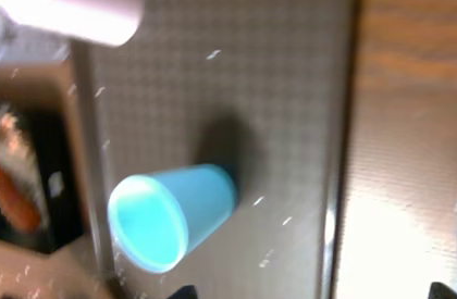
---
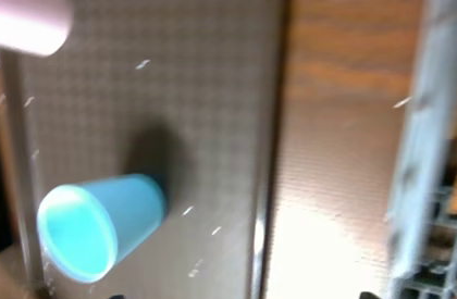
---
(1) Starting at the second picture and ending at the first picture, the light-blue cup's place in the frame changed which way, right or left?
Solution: right
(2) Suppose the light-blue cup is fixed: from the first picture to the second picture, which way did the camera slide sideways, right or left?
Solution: right
